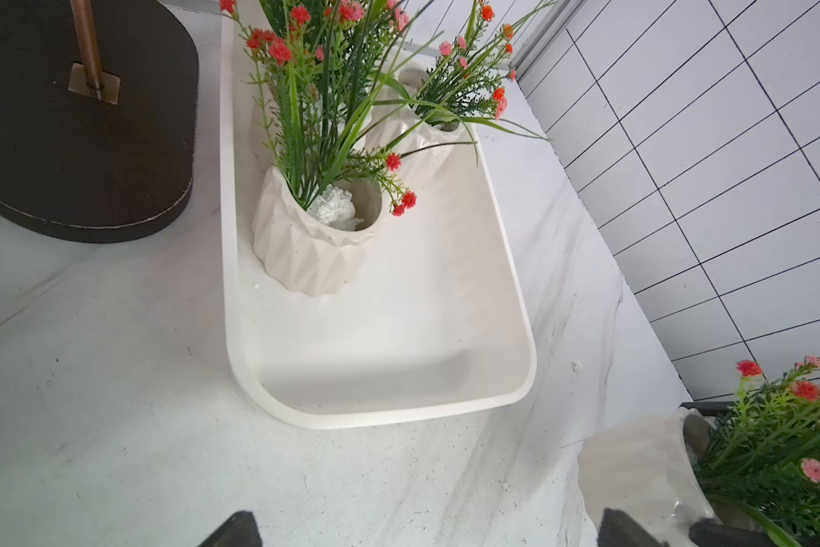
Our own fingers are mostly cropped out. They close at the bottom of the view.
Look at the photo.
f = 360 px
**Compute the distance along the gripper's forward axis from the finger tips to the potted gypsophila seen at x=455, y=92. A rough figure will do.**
~12 inches

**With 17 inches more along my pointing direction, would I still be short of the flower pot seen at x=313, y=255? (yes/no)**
No

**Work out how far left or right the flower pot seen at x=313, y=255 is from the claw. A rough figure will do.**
Left 3 inches

